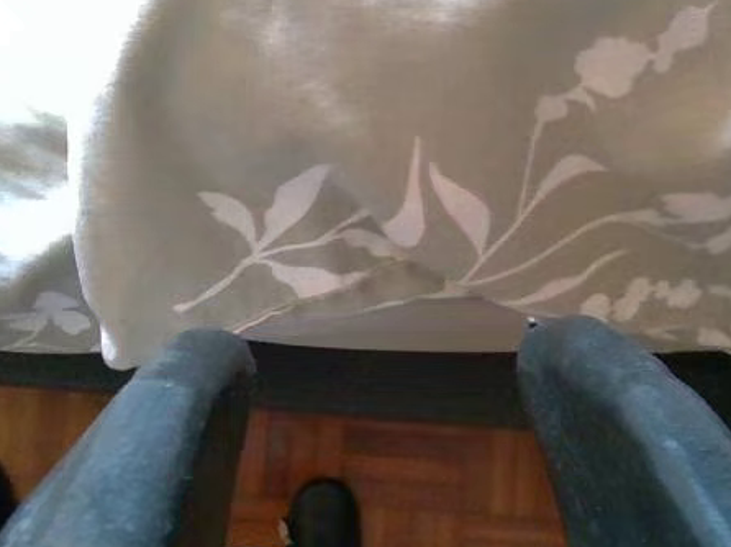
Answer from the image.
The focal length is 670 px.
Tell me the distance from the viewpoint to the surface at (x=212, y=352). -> 8.5 centimetres
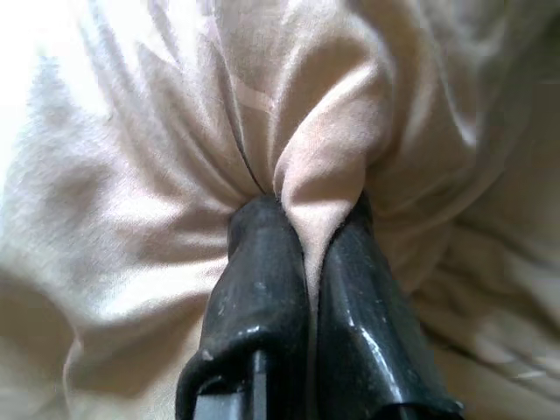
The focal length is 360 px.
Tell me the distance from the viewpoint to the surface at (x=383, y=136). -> 6.8 centimetres
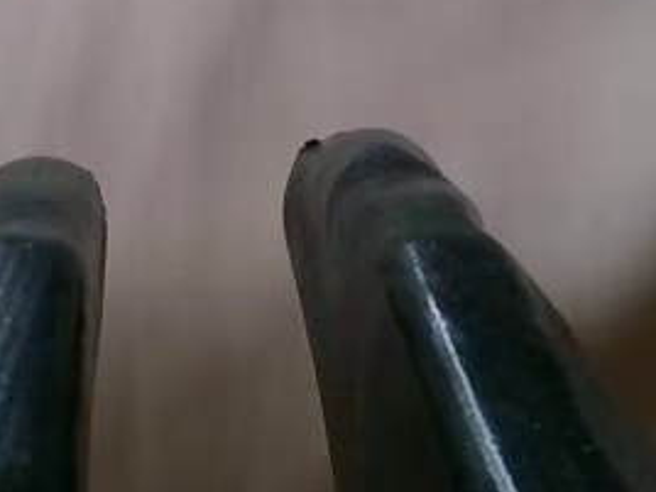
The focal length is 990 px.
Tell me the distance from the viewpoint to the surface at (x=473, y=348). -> 6.5 centimetres
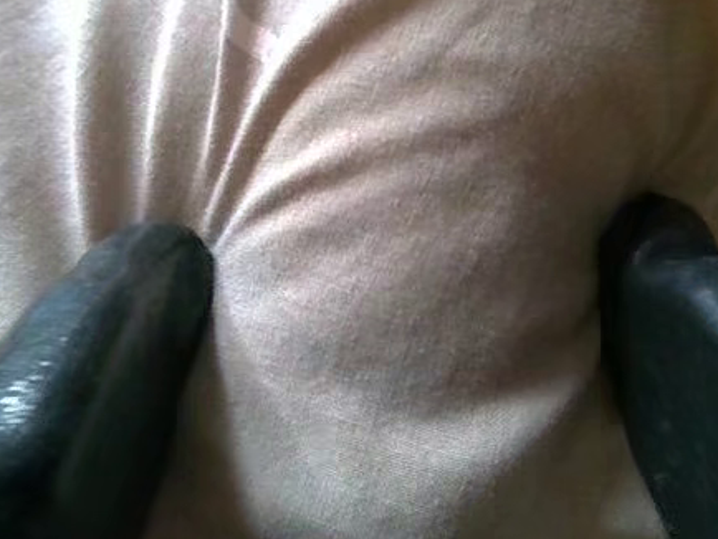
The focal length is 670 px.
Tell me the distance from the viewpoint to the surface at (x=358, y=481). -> 7.8 centimetres
